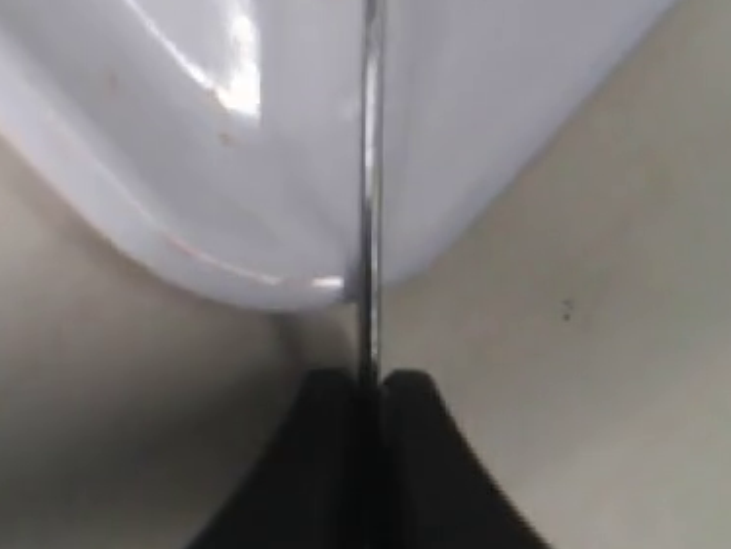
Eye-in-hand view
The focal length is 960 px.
From the viewpoint of this photo, the point at (227, 122) is 100 millimeters away.
Seen from the camera, the point at (282, 450) lies at a depth of 96 millimeters.
By my estimate, the point at (685, 88) is 135 millimeters from the camera.
